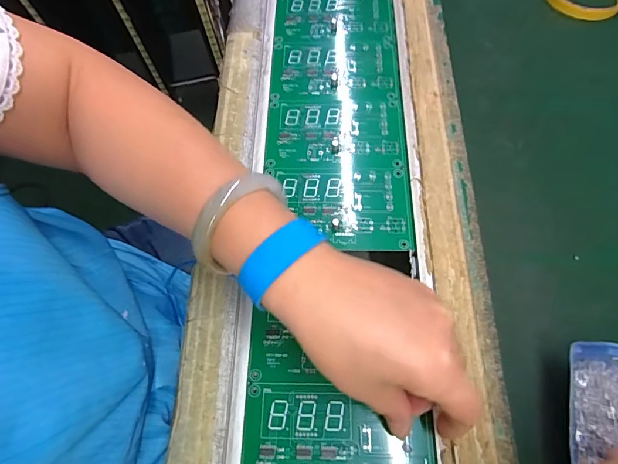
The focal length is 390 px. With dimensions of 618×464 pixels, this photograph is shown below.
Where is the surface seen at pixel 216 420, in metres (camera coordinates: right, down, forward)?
(-0.060, 0.123, 0.251)

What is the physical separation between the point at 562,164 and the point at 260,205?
0.265 m

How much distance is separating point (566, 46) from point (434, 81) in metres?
0.142

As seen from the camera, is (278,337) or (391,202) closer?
(278,337)

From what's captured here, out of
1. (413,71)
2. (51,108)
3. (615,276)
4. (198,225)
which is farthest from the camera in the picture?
(413,71)

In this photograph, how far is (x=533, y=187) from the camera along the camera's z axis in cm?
32.2

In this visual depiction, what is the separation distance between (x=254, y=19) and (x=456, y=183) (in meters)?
0.270

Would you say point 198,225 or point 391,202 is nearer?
point 198,225

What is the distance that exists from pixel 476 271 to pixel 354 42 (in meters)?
0.264

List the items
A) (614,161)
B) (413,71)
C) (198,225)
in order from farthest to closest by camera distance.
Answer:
(413,71)
(614,161)
(198,225)

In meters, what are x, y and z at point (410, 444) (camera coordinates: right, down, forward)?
(0.065, 0.138, 0.251)

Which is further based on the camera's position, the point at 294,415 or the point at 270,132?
the point at 270,132

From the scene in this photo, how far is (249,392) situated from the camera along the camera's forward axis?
267 mm

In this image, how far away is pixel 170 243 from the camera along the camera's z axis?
498 millimetres

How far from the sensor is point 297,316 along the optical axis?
0.204 m

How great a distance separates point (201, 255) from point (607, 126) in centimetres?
35.0

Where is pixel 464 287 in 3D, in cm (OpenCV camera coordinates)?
(11.3, 4.1, 28.4)

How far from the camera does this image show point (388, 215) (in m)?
0.319

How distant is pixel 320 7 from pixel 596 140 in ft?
0.987

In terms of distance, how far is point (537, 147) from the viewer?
0.333 metres

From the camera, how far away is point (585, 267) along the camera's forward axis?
293 mm

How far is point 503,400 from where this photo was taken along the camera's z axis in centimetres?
25.1

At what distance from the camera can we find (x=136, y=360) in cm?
27.2
